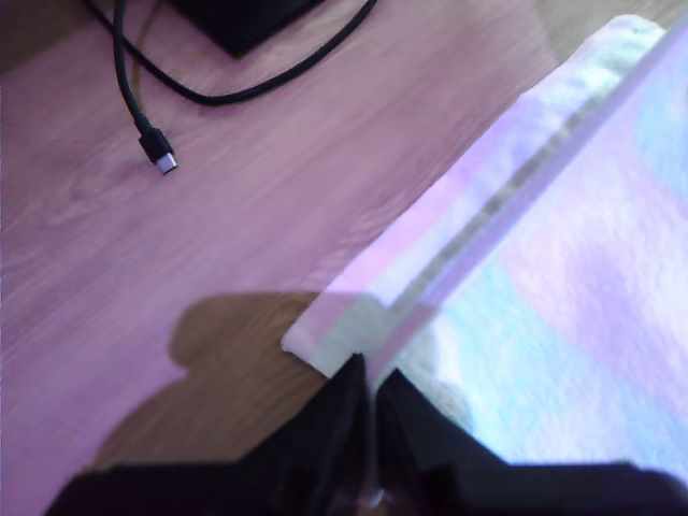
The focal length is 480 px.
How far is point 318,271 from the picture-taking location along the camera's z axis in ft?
0.682

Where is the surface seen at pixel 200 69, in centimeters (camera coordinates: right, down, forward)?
(-8.3, -10.7, 26.8)

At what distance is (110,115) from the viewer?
0.260 m

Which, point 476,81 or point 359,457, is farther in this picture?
point 476,81

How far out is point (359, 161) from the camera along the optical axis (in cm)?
23.0

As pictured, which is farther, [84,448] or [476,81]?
[476,81]

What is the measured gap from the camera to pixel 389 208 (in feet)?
0.714

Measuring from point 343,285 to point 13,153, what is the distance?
0.641 ft

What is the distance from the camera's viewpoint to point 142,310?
209 mm

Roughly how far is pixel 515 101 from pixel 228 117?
0.469 feet

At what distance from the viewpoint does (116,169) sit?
0.800ft

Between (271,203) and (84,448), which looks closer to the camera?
(84,448)

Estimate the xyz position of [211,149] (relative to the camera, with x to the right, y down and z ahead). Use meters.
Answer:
(-0.070, -0.057, 0.243)

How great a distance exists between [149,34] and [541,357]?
272 millimetres

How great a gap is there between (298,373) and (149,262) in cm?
8.7

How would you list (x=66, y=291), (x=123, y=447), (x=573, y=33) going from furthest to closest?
(x=573, y=33), (x=66, y=291), (x=123, y=447)

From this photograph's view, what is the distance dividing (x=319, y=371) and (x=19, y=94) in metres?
0.241

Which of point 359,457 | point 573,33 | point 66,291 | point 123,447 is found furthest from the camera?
point 573,33

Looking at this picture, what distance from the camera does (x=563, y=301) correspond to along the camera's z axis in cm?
18.7

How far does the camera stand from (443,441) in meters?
0.086

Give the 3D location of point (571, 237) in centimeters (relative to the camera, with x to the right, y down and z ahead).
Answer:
(8.9, -1.1, 19.7)

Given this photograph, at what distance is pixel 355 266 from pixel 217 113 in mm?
117

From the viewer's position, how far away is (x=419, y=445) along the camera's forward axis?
85 mm
